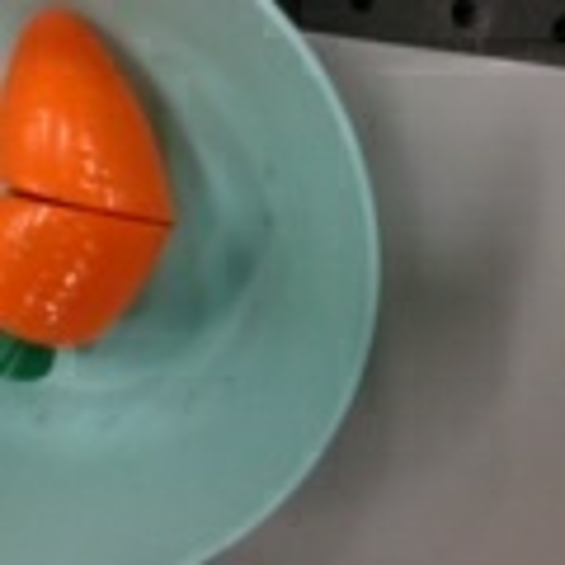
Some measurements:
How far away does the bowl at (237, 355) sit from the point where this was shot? 17.4 cm.
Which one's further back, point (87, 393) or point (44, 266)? Point (87, 393) is the more distant one.
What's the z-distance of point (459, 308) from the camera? 18.3 cm from the camera.
